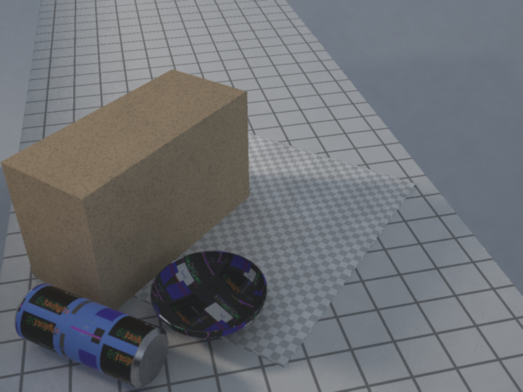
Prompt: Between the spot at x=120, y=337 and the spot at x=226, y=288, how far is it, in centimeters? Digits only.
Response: 14.0

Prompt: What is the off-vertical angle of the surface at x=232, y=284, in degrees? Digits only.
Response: 59

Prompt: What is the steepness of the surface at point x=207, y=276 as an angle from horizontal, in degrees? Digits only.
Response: 33

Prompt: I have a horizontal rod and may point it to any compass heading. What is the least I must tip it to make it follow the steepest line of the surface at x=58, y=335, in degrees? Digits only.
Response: 59

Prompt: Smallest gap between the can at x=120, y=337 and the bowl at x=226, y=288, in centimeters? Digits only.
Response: 0.9

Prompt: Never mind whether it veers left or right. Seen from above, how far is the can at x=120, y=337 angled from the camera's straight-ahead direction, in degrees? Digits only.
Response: 64

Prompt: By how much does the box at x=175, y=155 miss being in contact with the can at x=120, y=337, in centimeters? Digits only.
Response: 1.2

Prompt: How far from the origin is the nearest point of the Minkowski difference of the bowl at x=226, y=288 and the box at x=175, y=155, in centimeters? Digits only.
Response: 2.3

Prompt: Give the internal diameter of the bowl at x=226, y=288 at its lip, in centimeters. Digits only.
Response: 10.7

